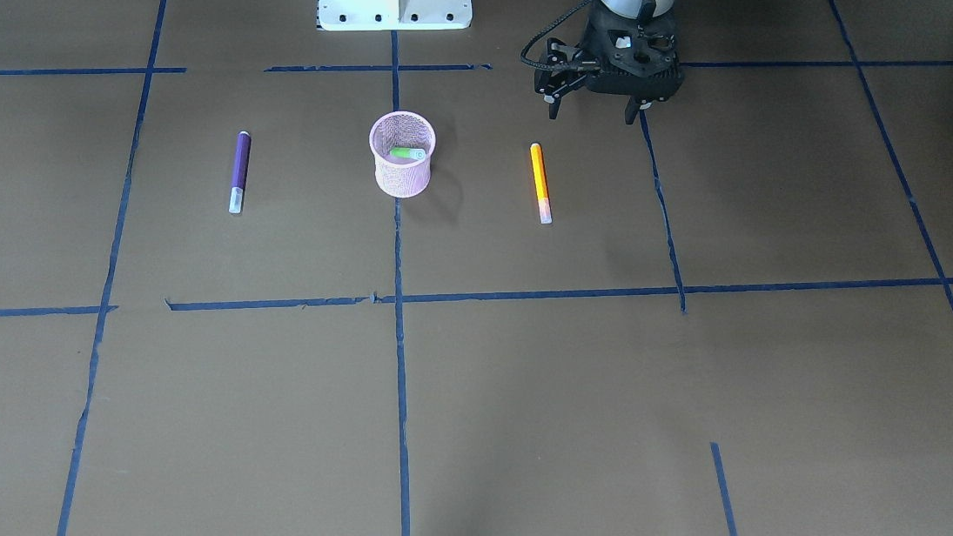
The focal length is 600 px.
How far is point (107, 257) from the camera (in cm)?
84.3
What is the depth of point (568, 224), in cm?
88.9
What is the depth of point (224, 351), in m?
0.794
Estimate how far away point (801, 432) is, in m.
0.784
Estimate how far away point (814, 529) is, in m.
0.737
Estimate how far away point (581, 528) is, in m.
0.728
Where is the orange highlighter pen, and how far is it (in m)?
(542, 187), 0.914 m
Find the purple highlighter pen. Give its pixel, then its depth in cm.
(243, 144), 91.7 cm
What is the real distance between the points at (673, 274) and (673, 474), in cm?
27.5
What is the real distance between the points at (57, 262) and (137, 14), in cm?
45.0
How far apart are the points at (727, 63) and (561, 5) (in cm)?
30.1
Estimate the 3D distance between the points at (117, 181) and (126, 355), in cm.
26.5
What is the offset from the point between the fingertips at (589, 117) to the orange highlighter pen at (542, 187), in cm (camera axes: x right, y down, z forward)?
-2.5, 7.3, 18.6
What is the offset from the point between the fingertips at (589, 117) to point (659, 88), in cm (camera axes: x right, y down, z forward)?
1.8, 0.7, -18.1
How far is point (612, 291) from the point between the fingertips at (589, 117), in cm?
26.6
